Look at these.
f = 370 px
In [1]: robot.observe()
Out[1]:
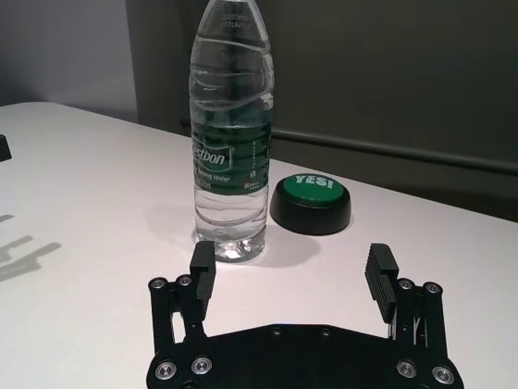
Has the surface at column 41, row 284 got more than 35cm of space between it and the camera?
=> no
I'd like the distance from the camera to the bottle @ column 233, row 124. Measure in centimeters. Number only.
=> 24.3
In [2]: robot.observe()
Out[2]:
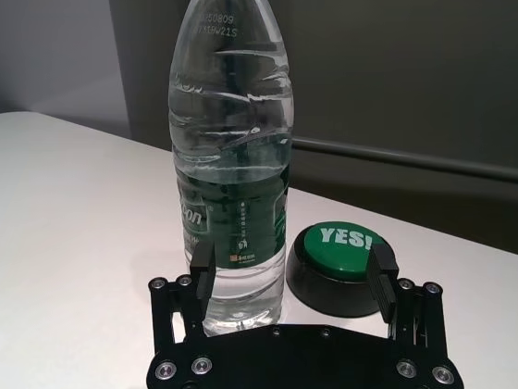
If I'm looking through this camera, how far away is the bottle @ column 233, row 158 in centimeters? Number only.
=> 16.2
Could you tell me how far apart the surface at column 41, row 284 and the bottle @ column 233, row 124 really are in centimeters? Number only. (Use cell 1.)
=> 18.2
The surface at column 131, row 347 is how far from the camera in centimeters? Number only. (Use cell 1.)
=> 21.8
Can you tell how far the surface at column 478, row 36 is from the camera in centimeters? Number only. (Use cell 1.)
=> 66.1
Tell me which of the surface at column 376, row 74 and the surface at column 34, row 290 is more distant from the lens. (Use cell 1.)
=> surface at column 376, row 74
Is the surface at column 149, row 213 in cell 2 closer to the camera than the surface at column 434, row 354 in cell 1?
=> no
